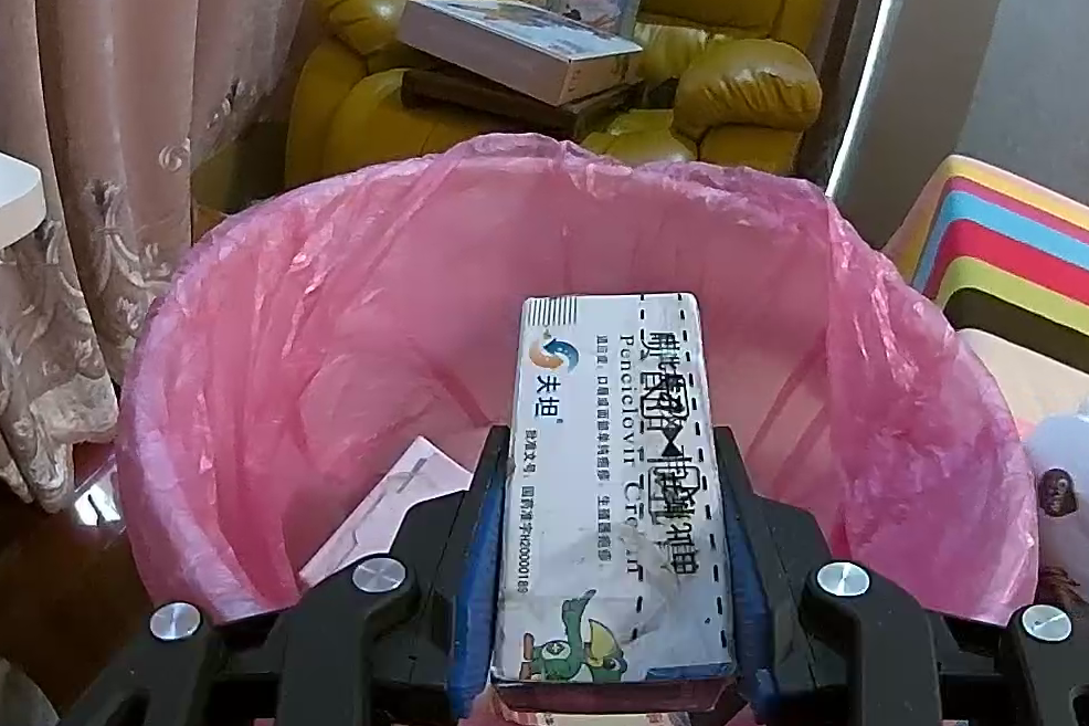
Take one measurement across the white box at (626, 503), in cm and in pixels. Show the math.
True span ≈ 3.2 cm
Edges: (506, 506), (719, 501)
Span in the image = √((719 - 506)² + (506 - 501)²) = 213 px
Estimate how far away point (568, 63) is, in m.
0.904
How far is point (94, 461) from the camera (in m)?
0.803
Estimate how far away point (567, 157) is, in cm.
26.6
